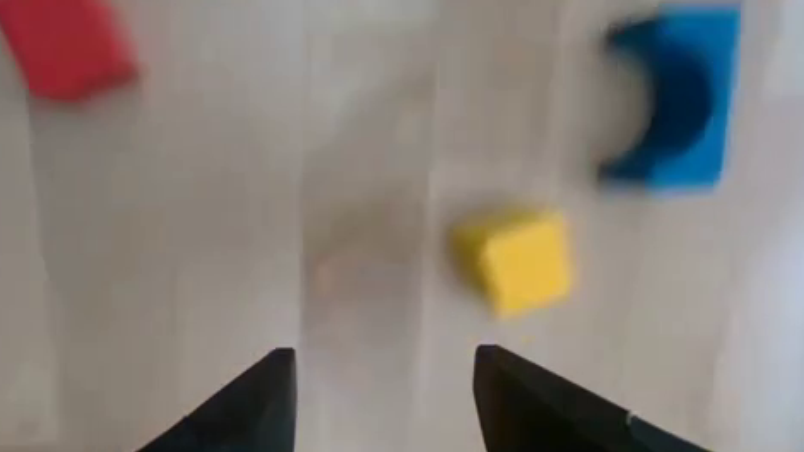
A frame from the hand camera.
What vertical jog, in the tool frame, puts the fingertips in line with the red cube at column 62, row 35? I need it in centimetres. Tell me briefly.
Go 6.9 centimetres up.
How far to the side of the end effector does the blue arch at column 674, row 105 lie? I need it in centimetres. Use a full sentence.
The lateral move that lines the hand up with the blue arch at column 674, row 105 is 12.0 centimetres right.
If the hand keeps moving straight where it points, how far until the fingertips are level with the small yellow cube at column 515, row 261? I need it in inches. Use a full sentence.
Ignoring sideways offset, the small yellow cube at column 515, row 261 is ahead of the fingertips along the tool axis by 3.6 inches.
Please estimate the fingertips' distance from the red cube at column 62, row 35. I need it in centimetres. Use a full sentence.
The distance from the fingertips to the red cube at column 62, row 35 is 13.6 centimetres.
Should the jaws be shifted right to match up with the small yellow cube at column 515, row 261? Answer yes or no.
yes
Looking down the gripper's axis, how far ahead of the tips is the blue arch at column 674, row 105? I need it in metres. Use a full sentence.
For the fingertips to be even with the blue arch at column 674, row 105, the arm must advance 0.124 metres.
